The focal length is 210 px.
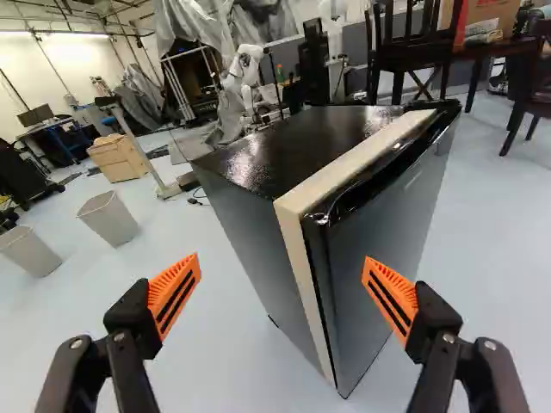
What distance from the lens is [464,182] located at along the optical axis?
146.8 centimetres

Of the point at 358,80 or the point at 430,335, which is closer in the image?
the point at 430,335

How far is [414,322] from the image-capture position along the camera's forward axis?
0.11m

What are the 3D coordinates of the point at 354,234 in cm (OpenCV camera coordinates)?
(9.6, 2.7, 28.2)

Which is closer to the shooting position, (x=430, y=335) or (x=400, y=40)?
(x=430, y=335)

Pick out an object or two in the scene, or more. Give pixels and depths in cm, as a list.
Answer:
- fridge (257, 237): 41.9 cm

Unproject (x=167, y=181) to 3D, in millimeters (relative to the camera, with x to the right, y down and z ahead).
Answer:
(-1605, -449, 2817)

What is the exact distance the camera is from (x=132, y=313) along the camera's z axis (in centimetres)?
11.6

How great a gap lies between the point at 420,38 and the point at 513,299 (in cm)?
194.6

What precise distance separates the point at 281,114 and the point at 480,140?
1979 millimetres

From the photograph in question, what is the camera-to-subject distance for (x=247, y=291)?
112.9 cm

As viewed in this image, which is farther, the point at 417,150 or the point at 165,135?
the point at 165,135

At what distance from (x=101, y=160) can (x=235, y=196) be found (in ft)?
11.70

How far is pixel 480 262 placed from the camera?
973mm

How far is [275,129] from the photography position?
570mm

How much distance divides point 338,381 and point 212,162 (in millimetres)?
706

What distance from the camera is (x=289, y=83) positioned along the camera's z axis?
2.46 meters

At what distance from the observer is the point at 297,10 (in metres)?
3.10
